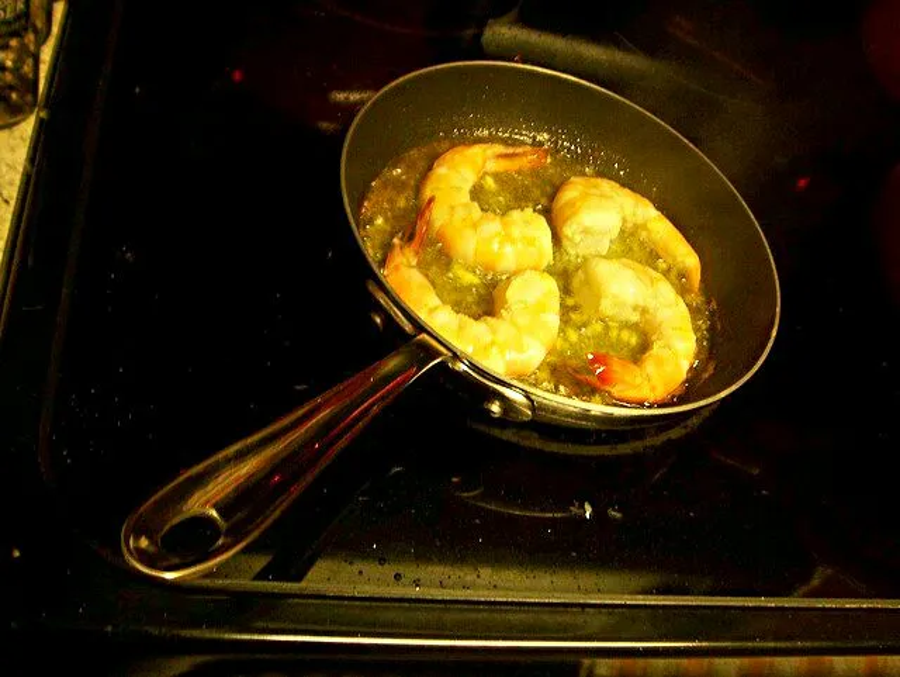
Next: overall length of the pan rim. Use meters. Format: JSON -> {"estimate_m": 0.196}
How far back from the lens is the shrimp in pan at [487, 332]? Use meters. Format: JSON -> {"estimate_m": 0.536}
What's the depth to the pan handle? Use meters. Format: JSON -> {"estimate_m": 0.438}
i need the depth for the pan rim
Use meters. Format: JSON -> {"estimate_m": 0.493}
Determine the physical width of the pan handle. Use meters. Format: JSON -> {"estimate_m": 0.029}
